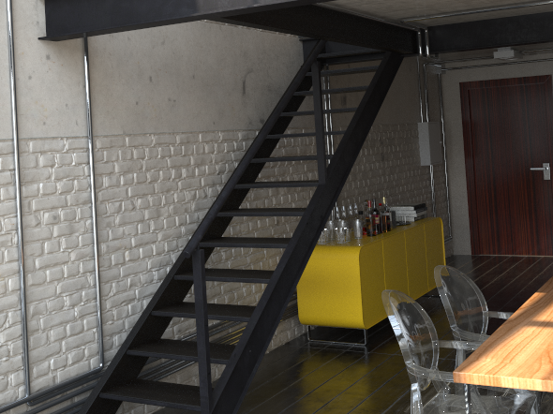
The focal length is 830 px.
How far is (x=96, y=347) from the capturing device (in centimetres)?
479

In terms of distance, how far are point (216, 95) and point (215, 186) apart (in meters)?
0.66

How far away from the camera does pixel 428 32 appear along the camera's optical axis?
21.9ft

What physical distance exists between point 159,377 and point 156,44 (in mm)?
2102

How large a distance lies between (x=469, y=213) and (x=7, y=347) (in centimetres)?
770

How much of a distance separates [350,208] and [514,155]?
12.8 feet

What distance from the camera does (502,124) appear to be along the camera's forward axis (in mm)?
10572

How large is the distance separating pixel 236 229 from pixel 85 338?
1.76 metres

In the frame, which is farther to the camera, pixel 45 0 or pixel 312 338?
pixel 312 338

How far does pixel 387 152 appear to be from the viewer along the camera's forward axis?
9.02 meters

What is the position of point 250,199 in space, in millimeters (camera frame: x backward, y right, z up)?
(-6368, -198, 56)

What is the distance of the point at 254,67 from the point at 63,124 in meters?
2.26

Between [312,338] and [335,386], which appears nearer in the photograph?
[335,386]

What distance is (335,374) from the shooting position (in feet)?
19.5

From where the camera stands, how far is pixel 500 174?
35.0ft

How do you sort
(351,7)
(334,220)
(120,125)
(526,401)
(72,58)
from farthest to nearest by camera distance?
(334,220)
(351,7)
(120,125)
(72,58)
(526,401)

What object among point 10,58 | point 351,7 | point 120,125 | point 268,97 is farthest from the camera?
point 268,97

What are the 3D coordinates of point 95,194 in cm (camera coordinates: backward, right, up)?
(-471, -103, 7)

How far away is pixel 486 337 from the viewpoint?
4.02 meters

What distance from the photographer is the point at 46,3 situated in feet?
14.3

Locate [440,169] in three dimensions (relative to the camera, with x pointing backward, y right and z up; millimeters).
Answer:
(-10662, 2083, 490)

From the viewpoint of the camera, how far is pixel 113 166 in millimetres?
4926

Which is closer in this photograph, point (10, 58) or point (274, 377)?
point (10, 58)
